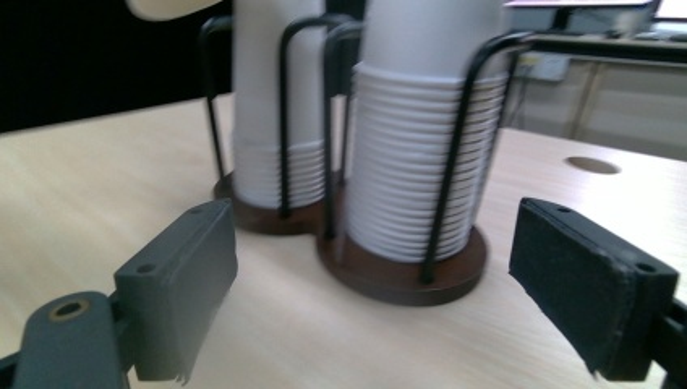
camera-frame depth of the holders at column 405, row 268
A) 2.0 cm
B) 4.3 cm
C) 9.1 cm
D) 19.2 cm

D

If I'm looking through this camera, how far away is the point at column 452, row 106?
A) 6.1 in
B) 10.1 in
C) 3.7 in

A

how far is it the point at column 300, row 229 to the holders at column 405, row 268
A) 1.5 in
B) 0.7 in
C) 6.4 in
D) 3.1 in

D

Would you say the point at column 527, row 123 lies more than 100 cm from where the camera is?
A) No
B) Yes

B

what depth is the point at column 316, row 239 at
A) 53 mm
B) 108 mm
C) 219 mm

C

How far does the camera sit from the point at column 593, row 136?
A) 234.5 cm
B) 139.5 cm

B

